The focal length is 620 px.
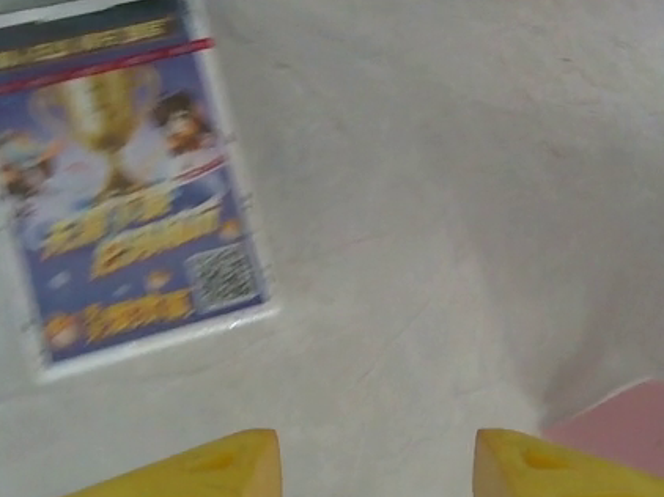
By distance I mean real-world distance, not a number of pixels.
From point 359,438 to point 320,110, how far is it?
3.65 inches

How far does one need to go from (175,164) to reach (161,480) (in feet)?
0.310

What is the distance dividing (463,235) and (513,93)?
0.152ft

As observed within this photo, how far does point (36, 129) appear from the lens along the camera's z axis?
152 millimetres

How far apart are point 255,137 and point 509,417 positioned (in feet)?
0.354

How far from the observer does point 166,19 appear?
156 millimetres

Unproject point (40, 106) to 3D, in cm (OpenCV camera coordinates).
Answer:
(-7.1, -3.5, 15.3)

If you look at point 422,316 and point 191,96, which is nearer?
point 191,96

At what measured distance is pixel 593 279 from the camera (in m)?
0.181

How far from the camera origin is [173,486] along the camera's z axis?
74 millimetres

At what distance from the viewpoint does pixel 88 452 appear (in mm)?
166

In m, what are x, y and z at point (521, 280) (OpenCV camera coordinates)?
(0.056, 0.009, 0.179)

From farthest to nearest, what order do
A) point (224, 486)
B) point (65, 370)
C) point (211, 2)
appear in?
point (211, 2) > point (65, 370) > point (224, 486)

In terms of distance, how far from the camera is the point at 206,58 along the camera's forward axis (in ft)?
0.515

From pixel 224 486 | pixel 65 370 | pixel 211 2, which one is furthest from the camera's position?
pixel 211 2

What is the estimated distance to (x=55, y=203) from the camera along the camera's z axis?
0.152 metres

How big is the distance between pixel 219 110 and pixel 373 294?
0.214 feet

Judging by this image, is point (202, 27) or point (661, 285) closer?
point (202, 27)

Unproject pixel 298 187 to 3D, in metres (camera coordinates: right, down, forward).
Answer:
(-0.009, -0.017, 0.175)

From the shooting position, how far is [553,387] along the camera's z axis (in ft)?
0.585

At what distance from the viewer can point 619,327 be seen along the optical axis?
0.181 m

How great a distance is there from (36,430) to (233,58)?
4.42 inches
